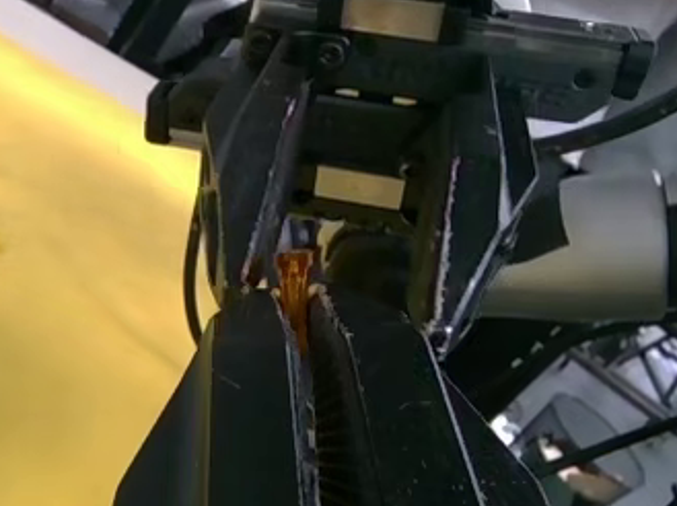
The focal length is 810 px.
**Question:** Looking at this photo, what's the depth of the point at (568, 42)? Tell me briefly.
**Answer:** The depth of the point at (568, 42) is 16.1 cm.

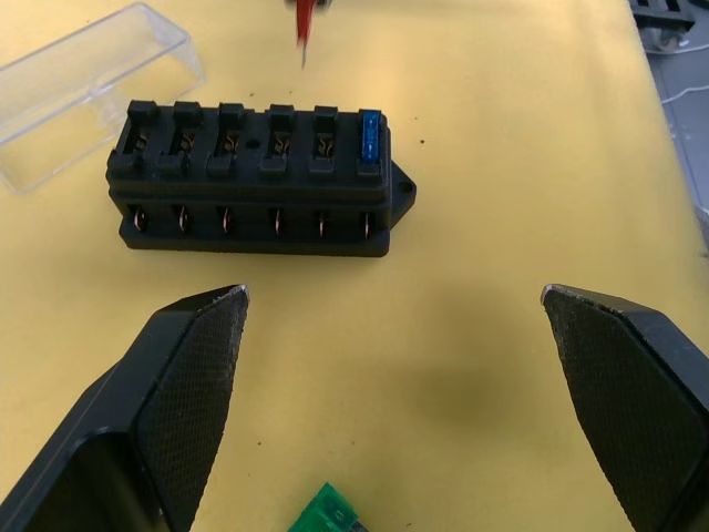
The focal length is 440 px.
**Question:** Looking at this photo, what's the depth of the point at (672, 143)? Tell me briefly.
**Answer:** The depth of the point at (672, 143) is 18.5 cm.

